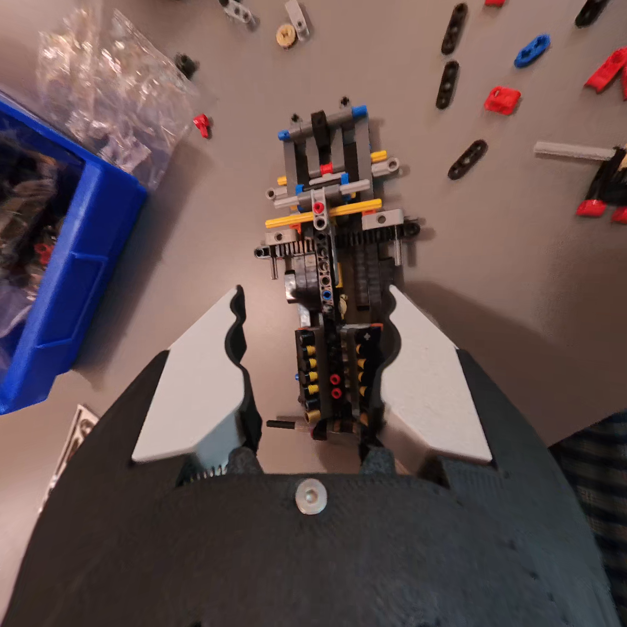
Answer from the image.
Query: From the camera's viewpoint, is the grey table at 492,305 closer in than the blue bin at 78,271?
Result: yes
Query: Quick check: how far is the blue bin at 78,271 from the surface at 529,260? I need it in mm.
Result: about 289mm
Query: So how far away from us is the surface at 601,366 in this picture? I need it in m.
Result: about 0.144m
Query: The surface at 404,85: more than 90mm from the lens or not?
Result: yes
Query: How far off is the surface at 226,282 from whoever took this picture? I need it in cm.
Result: about 20.2cm
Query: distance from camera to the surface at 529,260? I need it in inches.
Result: about 5.9in
